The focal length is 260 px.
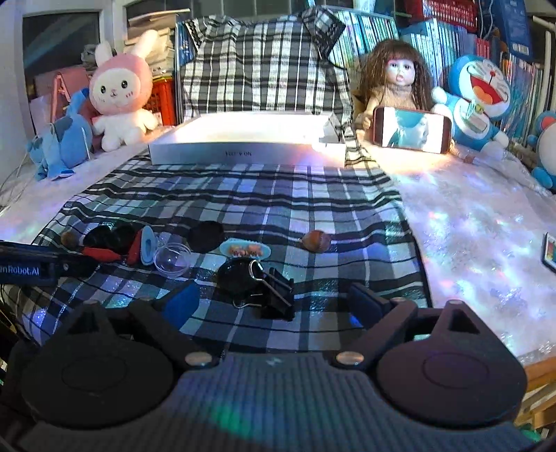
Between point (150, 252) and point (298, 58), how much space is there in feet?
1.730

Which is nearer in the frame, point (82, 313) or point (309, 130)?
point (82, 313)

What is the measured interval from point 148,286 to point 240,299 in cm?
7.3

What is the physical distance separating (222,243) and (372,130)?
0.371 metres

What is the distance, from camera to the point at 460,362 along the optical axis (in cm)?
4.6

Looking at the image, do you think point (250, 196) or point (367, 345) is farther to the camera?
point (250, 196)

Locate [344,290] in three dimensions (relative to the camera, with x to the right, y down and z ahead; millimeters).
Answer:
(46, 45, 174)

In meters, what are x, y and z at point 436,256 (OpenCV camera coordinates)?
(0.140, 0.028, 0.197)

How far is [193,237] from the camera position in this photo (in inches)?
8.67

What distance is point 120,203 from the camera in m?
0.288

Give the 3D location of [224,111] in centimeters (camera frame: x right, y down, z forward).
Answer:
(-12.2, -25.9, 54.2)

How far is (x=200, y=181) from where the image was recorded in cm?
32.0

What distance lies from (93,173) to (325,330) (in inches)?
18.61

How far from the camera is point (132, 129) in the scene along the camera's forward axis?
519 millimetres

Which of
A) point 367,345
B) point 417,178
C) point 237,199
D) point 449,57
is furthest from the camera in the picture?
point 449,57

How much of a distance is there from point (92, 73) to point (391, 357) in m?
0.935

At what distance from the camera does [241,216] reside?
9.80 inches

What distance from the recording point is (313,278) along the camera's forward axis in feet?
0.614

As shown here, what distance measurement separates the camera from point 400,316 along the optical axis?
0.249 ft

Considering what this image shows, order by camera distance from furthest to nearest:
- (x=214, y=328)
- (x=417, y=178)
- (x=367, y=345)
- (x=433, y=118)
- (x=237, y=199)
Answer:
(x=433, y=118), (x=417, y=178), (x=237, y=199), (x=214, y=328), (x=367, y=345)

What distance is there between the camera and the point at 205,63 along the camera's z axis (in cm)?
51.3

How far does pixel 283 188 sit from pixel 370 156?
6.52 inches

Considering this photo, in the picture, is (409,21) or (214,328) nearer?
(214,328)
